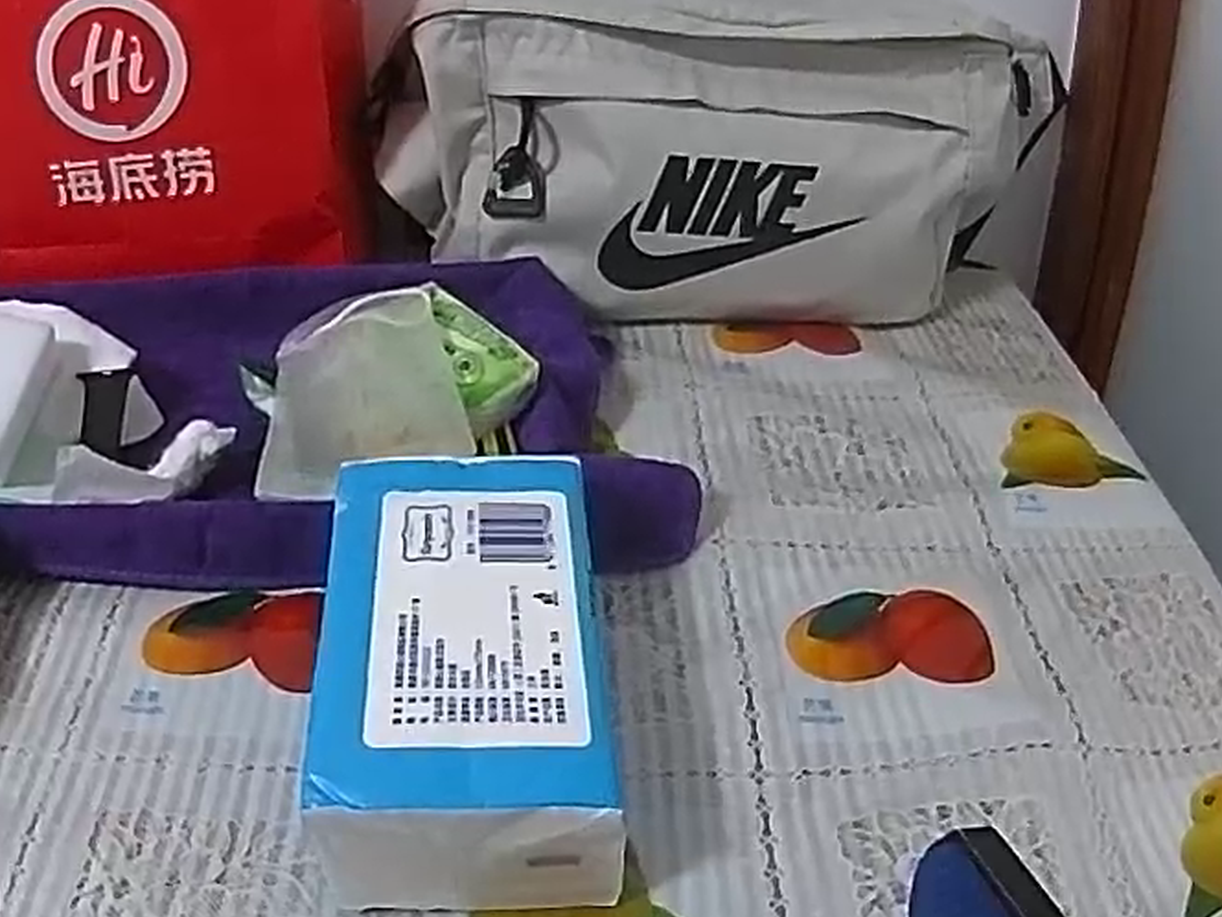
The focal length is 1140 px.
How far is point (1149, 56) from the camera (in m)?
0.59
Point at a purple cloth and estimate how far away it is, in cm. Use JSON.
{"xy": [190, 328], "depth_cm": 60.0}
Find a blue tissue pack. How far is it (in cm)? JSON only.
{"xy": [455, 785], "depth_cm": 30.0}
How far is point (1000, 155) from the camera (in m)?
0.56
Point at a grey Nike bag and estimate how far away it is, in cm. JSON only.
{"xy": [691, 144], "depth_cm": 55.0}
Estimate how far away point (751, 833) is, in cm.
34.9
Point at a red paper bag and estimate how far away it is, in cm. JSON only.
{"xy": [138, 21], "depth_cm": 52.8}
